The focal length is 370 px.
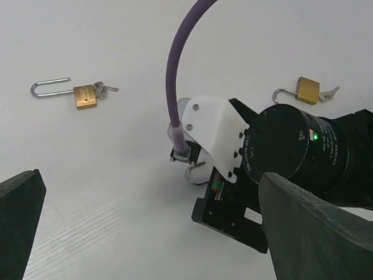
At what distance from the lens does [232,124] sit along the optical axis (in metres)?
0.306

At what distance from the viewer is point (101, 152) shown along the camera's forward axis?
0.463 meters

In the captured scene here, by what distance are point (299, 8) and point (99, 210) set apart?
0.470 meters

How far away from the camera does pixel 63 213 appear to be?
427 millimetres

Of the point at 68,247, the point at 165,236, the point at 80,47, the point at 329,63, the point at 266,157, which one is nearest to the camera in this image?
the point at 266,157

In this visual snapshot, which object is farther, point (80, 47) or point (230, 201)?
point (80, 47)

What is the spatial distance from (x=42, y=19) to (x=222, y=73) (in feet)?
0.883

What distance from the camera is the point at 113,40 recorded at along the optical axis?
20.65 inches

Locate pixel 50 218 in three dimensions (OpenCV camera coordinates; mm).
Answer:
(-159, 92, 421)

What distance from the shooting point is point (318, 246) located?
0.311 ft

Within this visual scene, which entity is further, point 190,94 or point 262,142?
point 190,94

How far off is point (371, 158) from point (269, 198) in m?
0.139

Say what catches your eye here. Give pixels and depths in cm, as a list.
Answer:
- key (306,89): 56.2 cm

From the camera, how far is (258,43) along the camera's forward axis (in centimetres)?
58.6

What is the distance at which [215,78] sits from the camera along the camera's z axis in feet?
1.783

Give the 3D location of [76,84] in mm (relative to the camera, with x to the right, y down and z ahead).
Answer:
(-149, -74, 487)

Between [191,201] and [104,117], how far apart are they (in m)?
0.158

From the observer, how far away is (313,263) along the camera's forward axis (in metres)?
0.098
